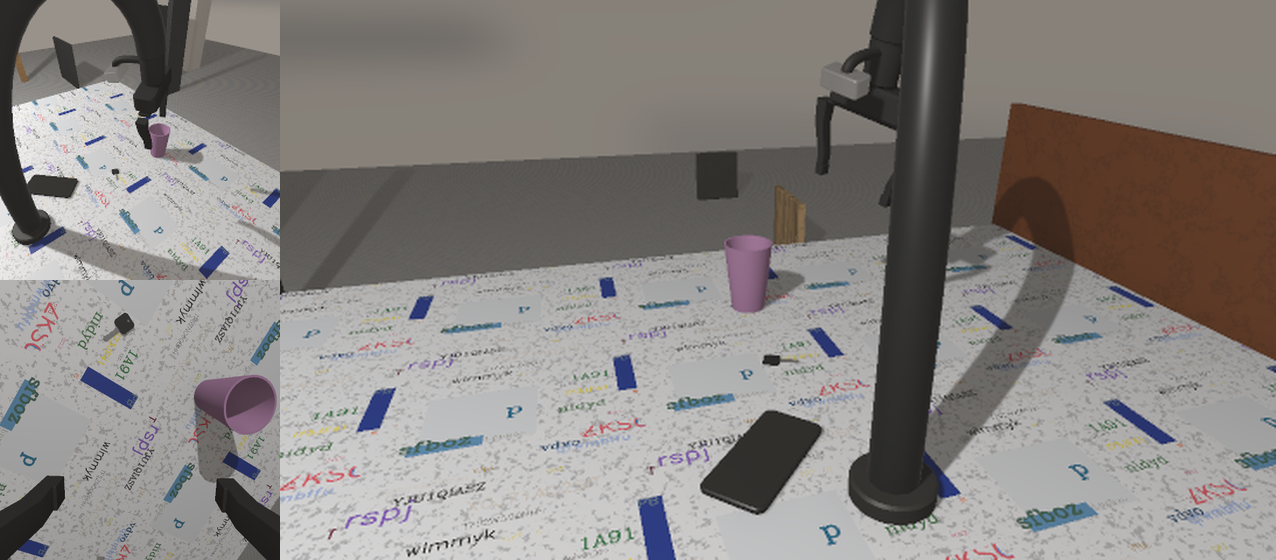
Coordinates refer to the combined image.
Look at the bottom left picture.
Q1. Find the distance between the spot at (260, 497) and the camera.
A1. 18.4 in

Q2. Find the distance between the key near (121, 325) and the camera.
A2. 13.3 in

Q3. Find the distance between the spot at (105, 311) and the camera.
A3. 13.1 in

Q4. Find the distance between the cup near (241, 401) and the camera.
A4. 13.8 in

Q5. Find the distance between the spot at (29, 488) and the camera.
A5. 14.4 in

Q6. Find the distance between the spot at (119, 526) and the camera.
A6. 16.3 in

